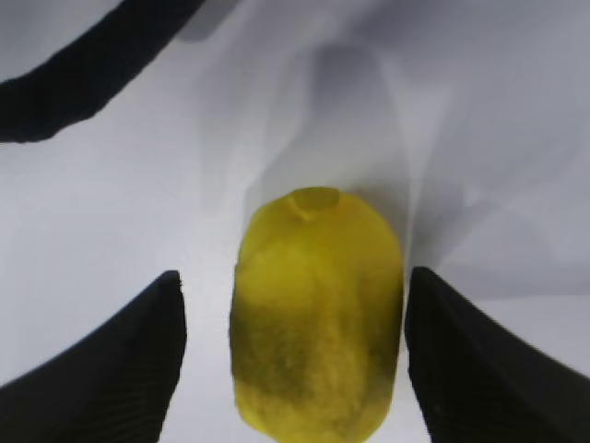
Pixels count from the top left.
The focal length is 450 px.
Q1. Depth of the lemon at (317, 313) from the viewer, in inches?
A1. roughly 3.7 inches

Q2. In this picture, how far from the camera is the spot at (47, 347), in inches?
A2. roughly 7.0 inches

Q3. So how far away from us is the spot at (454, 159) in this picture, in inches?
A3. roughly 4.8 inches

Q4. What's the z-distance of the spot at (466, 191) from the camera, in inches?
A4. roughly 4.8 inches

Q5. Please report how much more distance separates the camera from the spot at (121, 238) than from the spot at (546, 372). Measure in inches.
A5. roughly 3.3 inches

